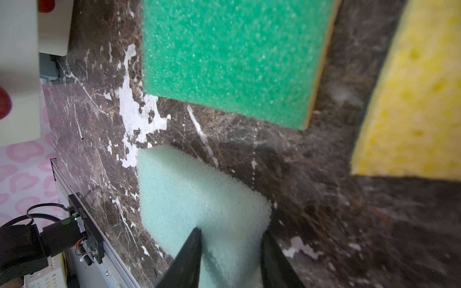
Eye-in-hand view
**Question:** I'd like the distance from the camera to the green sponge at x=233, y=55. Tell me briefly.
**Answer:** Around 76 mm.

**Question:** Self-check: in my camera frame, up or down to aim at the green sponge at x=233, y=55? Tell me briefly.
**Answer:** Up from the camera's view.

